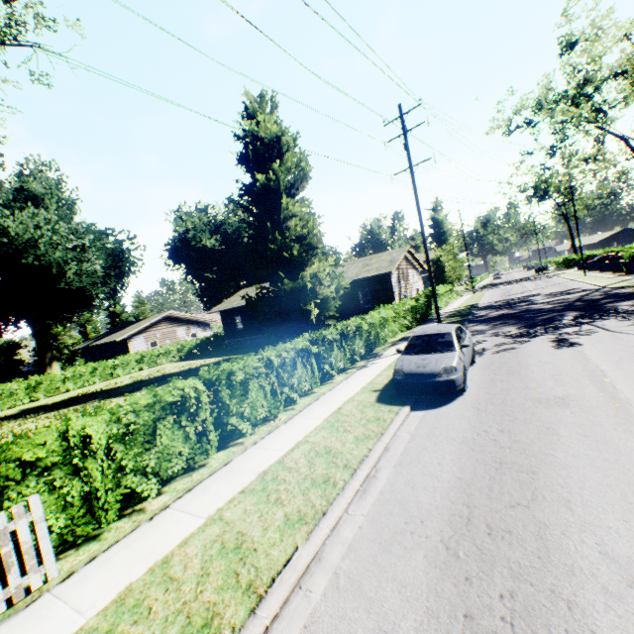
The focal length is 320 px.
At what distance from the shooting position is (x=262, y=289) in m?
28.2

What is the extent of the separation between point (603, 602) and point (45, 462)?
7254 millimetres

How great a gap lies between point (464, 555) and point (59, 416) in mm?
20446

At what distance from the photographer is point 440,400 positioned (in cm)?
863

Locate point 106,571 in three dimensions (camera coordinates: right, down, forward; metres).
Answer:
(-3.01, 3.63, 4.53)

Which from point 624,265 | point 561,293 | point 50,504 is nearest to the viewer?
point 50,504

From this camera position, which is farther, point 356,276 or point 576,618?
point 356,276

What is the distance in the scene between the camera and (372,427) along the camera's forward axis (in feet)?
24.7

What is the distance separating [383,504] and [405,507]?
0.34 meters

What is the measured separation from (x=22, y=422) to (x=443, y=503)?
22.0 m

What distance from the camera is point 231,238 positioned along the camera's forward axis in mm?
48406

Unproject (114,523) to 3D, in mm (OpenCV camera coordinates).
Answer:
(-3747, 3820, 5863)

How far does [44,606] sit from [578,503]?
709cm

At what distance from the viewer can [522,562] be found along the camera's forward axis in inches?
138

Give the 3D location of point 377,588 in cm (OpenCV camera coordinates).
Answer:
(68, 304, 355)

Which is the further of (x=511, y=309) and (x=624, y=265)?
(x=624, y=265)

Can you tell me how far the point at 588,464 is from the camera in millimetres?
4883

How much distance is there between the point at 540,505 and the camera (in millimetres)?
4254

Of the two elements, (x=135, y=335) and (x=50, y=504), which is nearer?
(x=50, y=504)

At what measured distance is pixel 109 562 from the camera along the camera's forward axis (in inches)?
185

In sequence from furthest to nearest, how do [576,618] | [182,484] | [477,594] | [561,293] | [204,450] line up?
[561,293]
[204,450]
[182,484]
[477,594]
[576,618]

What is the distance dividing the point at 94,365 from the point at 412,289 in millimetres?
29796

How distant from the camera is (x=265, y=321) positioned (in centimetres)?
2581
